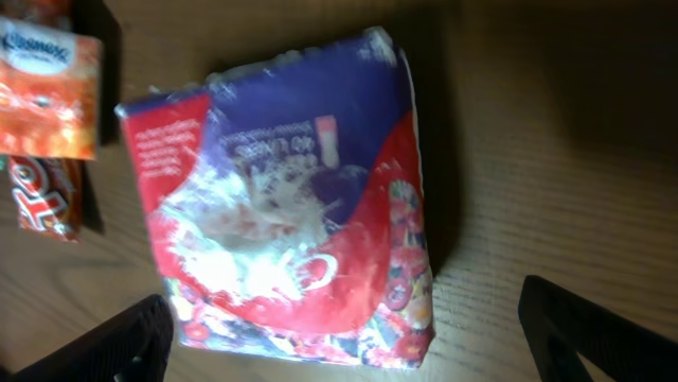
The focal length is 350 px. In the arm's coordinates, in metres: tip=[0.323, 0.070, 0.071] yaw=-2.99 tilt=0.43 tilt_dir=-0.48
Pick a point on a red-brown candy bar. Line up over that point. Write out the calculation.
Red-brown candy bar: pixel (46, 178)
Going straight down, the gripper lands at: (362, 277)
Gap right in the picture ≈ -0.233 m
Gap up in the picture ≈ 0.016 m
Picture right, in the arm's axes = (cos(yaw), sin(yaw)) = (cos(-2.99), sin(-2.99)) = (-0.989, -0.151)
Picture up, in the arm's axes = (-sin(yaw), cos(yaw)) = (0.151, -0.989)
Move = gap right × picture right + gap up × picture up = -0.233 × (-0.989, -0.151) + 0.016 × (0.151, -0.989) = (0.233, 0.019) m
Goal = tip + move = (0.323, 0.070) + (0.233, 0.019) = (0.556, 0.089) m
Distance to move = √(0.233² + 0.019²) = 0.234 m
Lined up already (within 0.02 m)? 0.234 ≥ 0.02, so no
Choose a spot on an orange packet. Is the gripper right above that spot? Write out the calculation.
Orange packet: pixel (50, 57)
Going straight down, the gripper lands at: (362, 277)
Gap right in the picture ≈ -0.189 m
Gap up in the picture ≈ 0.089 m
Picture right, in the arm's axes = (cos(yaw), sin(yaw)) = (cos(-2.99), sin(-2.99)) = (-0.989, -0.151)
Picture up, in the arm's axes = (-sin(yaw), cos(yaw)) = (0.151, -0.989)
Move = gap right × picture right + gap up × picture up = -0.189 × (-0.989, -0.151) + 0.089 × (0.151, -0.989) = (0.200, -0.059) m
Goal = tip + move = (0.323, 0.070) + (0.200, -0.059) = (0.523, 0.011) m
Distance to move = √(0.200² + (-0.059)²) = 0.209 m
Lined up (within 0.02 m)? 0.209 ≥ 0.02, so no
